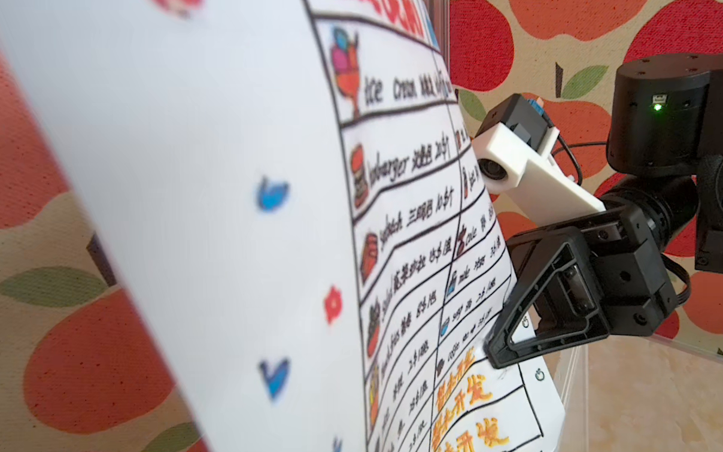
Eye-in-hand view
| farther from lens, the spot at pixel (496,187) or the spot at pixel (7,183) | The spot at pixel (7,183) |
| estimated depth of the spot at pixel (396,148) | 3.3 inches |
| the spot at pixel (540,89)/the spot at pixel (573,278) farther from lens | The spot at pixel (540,89) |
| front-most of the spot at pixel (620,306), the spot at pixel (380,167) | The spot at pixel (380,167) |
